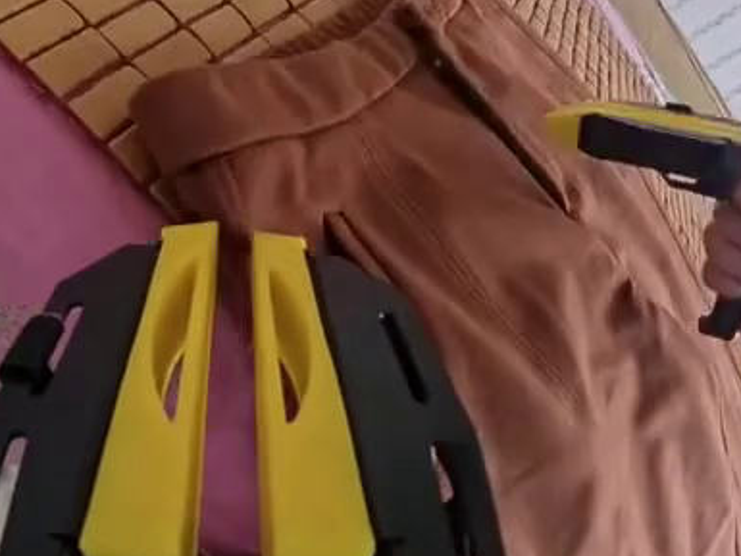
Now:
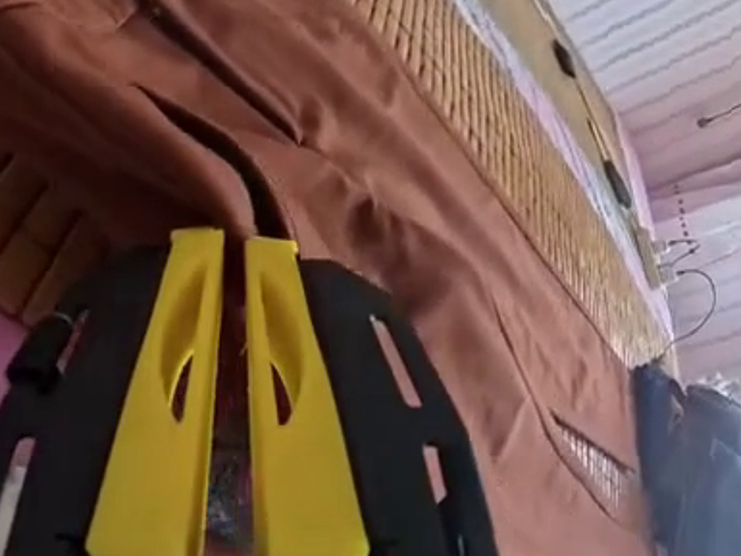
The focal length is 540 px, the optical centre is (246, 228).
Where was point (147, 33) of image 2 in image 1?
[425, 84]
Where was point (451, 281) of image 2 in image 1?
[690, 379]
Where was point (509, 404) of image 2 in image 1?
[717, 514]
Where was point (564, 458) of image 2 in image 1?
out of view
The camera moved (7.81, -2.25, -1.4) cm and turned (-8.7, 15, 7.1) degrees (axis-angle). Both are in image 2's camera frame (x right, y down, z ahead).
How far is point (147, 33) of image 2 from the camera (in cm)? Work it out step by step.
Match in image 1: (425, 84)
Lens distortion: too large to triangulate
Estimated depth: about 31.5 cm
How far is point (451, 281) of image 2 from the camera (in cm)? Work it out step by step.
Match in image 1: (690, 379)
Lens distortion: too large to triangulate
Estimated depth: about 39.9 cm
